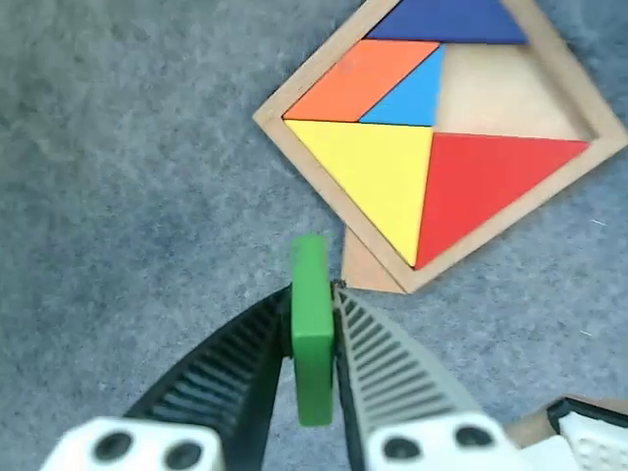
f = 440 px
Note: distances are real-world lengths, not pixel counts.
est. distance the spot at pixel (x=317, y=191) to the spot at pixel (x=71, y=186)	0.137 metres
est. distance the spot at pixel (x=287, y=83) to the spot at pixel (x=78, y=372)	0.230 metres
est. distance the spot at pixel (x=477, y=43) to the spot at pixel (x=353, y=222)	0.095 metres
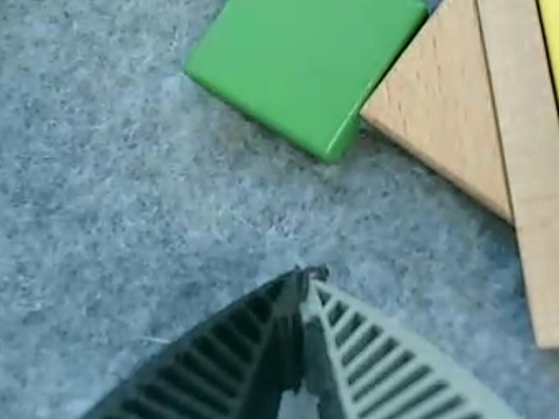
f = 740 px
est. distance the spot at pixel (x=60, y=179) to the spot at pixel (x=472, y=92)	0.090 metres
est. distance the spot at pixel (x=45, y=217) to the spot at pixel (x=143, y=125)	0.030 metres
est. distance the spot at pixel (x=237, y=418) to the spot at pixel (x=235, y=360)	0.012 metres
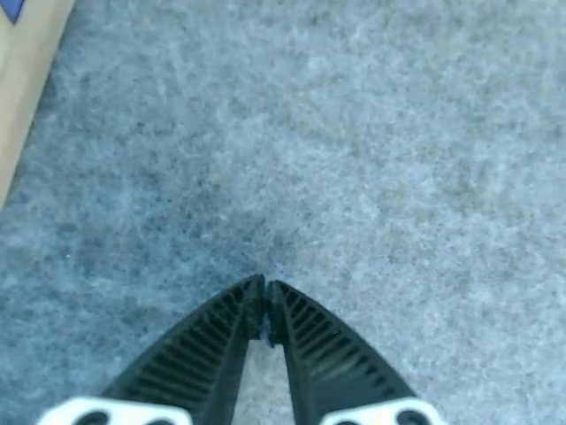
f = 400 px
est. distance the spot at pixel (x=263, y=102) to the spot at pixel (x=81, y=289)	0.085 metres
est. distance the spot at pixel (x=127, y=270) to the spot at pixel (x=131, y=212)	0.019 metres
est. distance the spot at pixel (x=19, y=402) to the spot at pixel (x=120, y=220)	0.063 metres
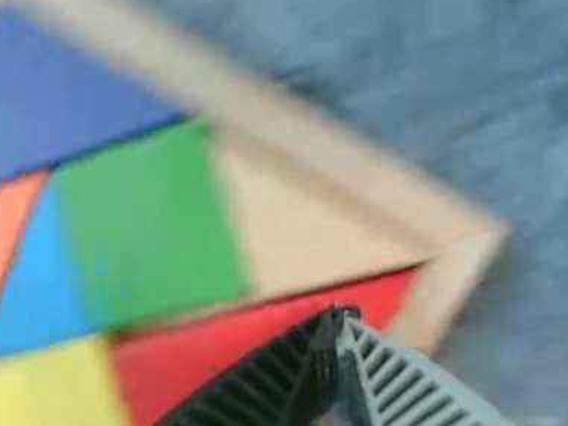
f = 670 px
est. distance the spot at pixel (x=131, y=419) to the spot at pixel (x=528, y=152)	0.100 metres
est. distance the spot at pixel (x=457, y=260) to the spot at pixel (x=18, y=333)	0.097 metres
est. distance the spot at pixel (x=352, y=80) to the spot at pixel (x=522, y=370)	0.066 metres
